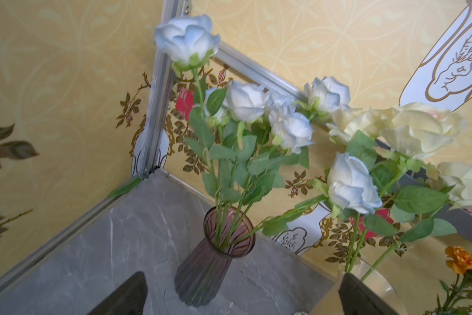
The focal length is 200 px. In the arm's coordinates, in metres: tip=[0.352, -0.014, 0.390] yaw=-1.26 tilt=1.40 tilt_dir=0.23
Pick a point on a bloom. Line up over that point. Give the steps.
Bloom: pixel (353, 192)
Spot straight below the gripper: below the picture
Offset right in the picture ≈ 0.151 m
Offset up in the picture ≈ 0.128 m
Picture right, in the arm's axes = (cos(yaw), sin(yaw)) = (cos(-1.26), sin(-1.26)) = (0.306, -0.952)
Picture up, in the arm's axes = (-sin(yaw), cos(yaw)) = (0.952, 0.306)
Move = offset right × picture right + offset up × picture up = 0.151 × (0.306, -0.952) + 0.128 × (0.952, 0.306) = (0.168, -0.105) m
Target = tip + move = (0.352, -0.014) + (0.168, -0.105) = (0.520, -0.119) m
Distance to move = √(0.168² + (-0.105)²) = 0.198 m
Already lined up (within 0.02 m)? 0.198 ≥ 0.02, so no
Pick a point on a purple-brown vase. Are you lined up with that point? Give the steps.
Purple-brown vase: pixel (202, 270)
Spot straight below the gripper: below the picture
Offset right in the picture ≈ 0.047 m
Offset up in the picture ≈ 0.142 m
Picture right, in the arm's axes = (cos(yaw), sin(yaw)) = (cos(-1.26), sin(-1.26)) = (0.306, -0.952)
Picture up, in the arm's axes = (-sin(yaw), cos(yaw)) = (0.952, 0.306)
Move = offset right × picture right + offset up × picture up = 0.047 × (0.306, -0.952) + 0.142 × (0.952, 0.306) = (0.150, -0.001) m
Target = tip + move = (0.352, -0.014) + (0.150, -0.001) = (0.502, -0.015) m
Distance to move = √(0.150² + (-0.001)²) = 0.150 m
Lined up (within 0.02 m)? 0.150 ≥ 0.02, so no
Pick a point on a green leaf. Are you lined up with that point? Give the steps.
Green leaf: pixel (416, 199)
Spot straight below the gripper: below the picture
Offset right in the picture ≈ 0.238 m
Offset up in the picture ≈ 0.132 m
Picture right, in the arm's axes = (cos(yaw), sin(yaw)) = (cos(-1.26), sin(-1.26)) = (0.306, -0.952)
Picture up, in the arm's axes = (-sin(yaw), cos(yaw)) = (0.952, 0.306)
Move = offset right × picture right + offset up × picture up = 0.238 × (0.306, -0.952) + 0.132 × (0.952, 0.306) = (0.198, -0.186) m
Target = tip + move = (0.352, -0.014) + (0.198, -0.186) = (0.550, -0.200) m
Distance to move = √(0.198² + (-0.186)²) = 0.272 m
Lined up (within 0.02 m)? 0.272 ≥ 0.02, so no
